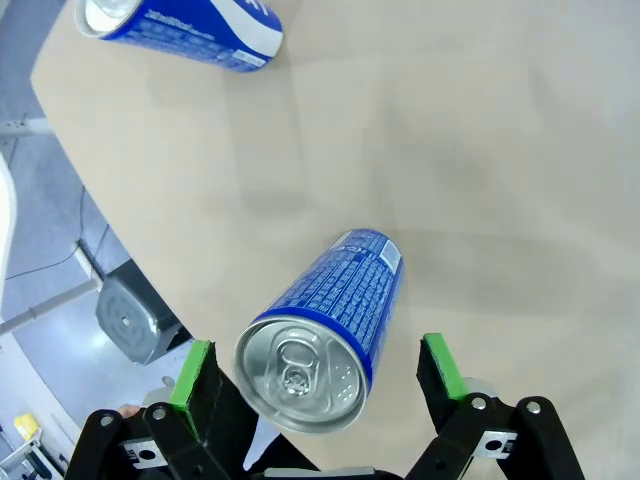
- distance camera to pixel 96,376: 72 inches
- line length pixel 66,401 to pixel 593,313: 121 inches
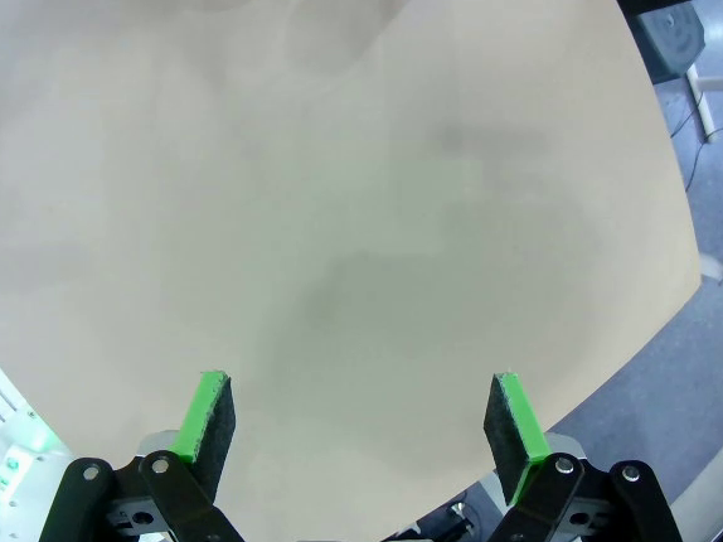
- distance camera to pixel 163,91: 10 inches
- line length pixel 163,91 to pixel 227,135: 2 inches
